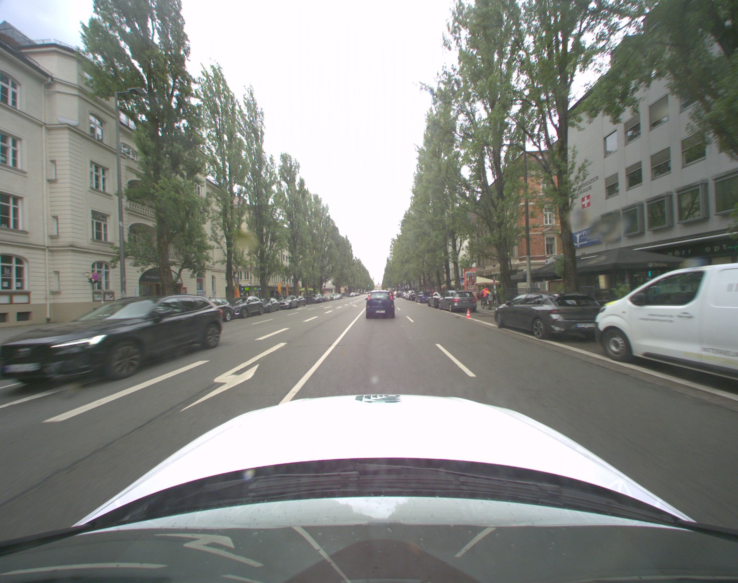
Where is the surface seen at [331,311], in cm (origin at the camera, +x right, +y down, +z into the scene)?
(-362, 180, 2346)

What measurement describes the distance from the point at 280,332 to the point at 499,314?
8836 millimetres

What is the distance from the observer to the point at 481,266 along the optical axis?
151 feet

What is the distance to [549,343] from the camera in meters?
7.64

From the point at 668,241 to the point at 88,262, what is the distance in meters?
38.4

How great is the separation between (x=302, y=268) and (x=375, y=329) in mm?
43442

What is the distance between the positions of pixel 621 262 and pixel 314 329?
14.3m

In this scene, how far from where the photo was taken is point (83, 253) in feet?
68.3

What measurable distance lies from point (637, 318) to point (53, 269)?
31.9m

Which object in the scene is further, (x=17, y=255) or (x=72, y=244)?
(x=72, y=244)

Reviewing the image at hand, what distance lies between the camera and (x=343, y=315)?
18369 mm

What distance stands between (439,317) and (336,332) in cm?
744

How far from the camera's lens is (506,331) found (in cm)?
1012

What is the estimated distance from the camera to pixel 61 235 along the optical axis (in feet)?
65.7

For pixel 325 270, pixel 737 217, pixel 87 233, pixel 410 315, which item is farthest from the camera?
pixel 325 270

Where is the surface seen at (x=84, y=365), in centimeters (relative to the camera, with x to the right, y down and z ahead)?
(-558, 143, 532)

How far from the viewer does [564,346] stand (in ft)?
23.7

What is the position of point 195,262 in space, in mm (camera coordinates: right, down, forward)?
(-14146, -2135, 21835)

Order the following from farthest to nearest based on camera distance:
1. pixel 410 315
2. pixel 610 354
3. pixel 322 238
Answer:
1. pixel 322 238
2. pixel 410 315
3. pixel 610 354

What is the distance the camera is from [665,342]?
15.5 feet

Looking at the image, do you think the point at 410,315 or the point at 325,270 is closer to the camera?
the point at 410,315

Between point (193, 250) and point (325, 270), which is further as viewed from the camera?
point (325, 270)

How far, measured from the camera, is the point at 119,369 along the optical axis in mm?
6051
